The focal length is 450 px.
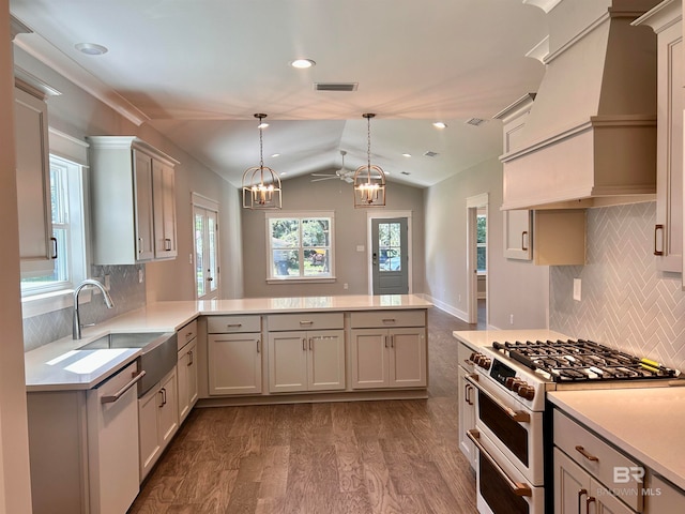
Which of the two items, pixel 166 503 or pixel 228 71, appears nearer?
pixel 166 503

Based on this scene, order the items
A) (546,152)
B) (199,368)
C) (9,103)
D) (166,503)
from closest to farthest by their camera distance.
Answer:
1. (9,103)
2. (546,152)
3. (166,503)
4. (199,368)

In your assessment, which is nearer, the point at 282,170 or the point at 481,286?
the point at 282,170

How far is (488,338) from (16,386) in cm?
220

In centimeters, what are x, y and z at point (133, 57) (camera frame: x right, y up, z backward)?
(-128, 122, -274)

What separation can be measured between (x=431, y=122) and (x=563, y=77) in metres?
3.56

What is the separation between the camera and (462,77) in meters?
3.18

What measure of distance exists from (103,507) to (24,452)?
3.01 feet

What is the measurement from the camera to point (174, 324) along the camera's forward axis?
3.16m

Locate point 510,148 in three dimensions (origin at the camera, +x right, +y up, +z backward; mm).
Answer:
(1061, 688, -2840)

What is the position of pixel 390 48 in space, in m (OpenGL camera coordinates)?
(0.28, 1.24, -2.68)

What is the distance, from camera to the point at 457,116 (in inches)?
165

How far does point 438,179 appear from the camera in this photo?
8.92 m

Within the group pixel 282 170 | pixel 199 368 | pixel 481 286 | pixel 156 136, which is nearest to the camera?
pixel 199 368

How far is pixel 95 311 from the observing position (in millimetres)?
3230

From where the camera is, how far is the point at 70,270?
305 centimetres

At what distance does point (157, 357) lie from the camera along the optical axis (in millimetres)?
2732

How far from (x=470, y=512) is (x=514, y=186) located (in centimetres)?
172

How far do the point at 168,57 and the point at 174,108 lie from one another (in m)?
1.08

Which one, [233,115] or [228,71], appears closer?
[228,71]

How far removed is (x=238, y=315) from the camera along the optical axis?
12.5ft

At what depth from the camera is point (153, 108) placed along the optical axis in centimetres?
377

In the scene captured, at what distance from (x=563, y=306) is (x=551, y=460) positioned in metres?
1.23
